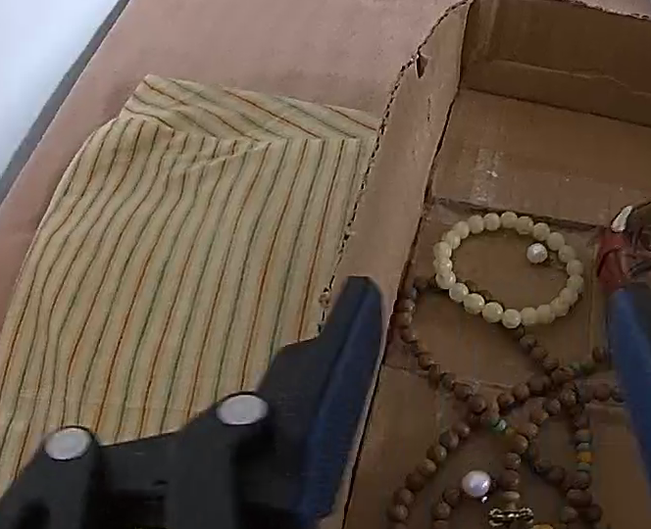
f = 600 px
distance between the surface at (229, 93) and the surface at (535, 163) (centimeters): 16
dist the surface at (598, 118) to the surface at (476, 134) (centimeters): 7
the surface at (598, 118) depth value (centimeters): 28
